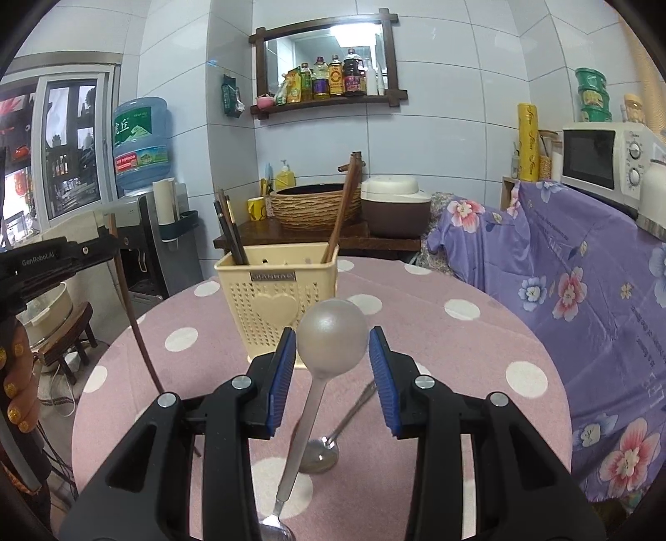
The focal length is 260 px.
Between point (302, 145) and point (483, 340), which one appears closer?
point (483, 340)

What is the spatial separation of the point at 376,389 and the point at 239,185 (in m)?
1.10

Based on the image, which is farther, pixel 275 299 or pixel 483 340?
pixel 483 340

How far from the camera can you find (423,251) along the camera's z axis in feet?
2.62

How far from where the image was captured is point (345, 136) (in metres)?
1.12

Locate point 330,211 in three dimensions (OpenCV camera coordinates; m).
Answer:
(-0.007, -0.200, 0.876)

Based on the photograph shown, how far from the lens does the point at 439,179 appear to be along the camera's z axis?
1111 millimetres

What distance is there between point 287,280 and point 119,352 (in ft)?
1.27

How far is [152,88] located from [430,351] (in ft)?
4.86

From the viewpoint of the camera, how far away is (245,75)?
3.238ft

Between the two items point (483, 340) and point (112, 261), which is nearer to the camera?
point (483, 340)

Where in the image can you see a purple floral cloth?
[583, 291]

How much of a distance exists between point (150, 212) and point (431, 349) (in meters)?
0.99

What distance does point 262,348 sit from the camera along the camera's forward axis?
32.8 centimetres

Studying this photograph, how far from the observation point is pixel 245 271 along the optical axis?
271 millimetres

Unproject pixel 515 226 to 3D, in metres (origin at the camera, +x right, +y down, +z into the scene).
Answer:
(0.642, -0.151, 0.722)

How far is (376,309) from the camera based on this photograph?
17.81 inches

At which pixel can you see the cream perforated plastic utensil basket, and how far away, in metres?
(276, 291), 0.279 metres

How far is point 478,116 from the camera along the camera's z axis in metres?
0.92
